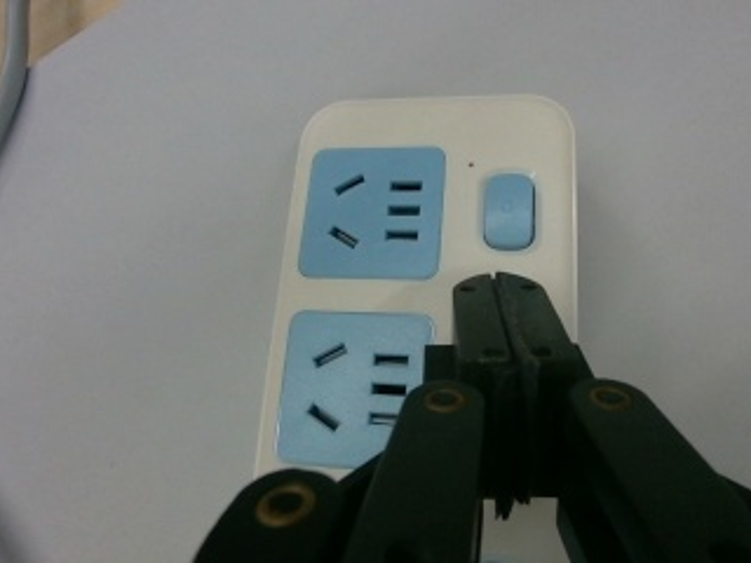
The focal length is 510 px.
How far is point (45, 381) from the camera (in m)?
0.157
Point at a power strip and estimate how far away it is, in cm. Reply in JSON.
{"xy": [432, 198], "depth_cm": 12.2}
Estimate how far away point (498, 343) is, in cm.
8.0
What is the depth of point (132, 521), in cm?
14.2
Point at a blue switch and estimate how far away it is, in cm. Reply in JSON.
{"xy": [510, 191], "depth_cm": 11.9}
